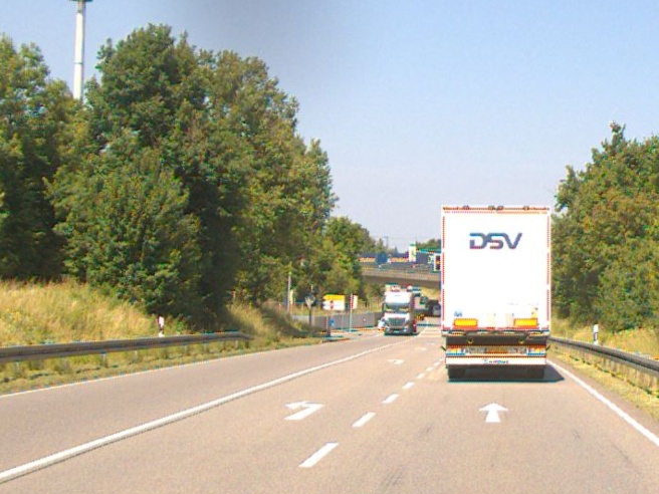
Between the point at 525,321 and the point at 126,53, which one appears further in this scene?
the point at 126,53

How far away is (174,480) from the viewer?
1501 centimetres

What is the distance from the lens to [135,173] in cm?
6921

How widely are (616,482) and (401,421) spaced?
907 centimetres

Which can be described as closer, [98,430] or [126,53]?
[98,430]

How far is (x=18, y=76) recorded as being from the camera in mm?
81401

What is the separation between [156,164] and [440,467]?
192ft

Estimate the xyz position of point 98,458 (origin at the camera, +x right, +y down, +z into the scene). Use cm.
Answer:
(-236, 209, 1720)

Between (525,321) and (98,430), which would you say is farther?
(525,321)

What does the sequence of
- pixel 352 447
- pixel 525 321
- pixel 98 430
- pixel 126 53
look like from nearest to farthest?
pixel 352 447 → pixel 98 430 → pixel 525 321 → pixel 126 53

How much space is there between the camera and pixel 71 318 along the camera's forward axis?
5207 centimetres

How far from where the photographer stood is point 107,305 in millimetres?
64516

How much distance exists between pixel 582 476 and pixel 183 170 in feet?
201

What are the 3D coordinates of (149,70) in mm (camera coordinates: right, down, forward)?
(-7886, -7413, 73969)

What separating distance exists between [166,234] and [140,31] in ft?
38.4

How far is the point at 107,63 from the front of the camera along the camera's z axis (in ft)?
250

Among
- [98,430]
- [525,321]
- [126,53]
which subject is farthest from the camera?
[126,53]

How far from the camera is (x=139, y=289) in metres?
68.8

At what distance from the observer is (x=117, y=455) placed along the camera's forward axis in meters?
17.4

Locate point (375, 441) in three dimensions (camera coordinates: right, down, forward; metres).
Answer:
(0.55, 2.23, 19.56)

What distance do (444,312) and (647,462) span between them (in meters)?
20.6

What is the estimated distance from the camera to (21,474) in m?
15.4

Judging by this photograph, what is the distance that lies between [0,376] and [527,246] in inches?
466
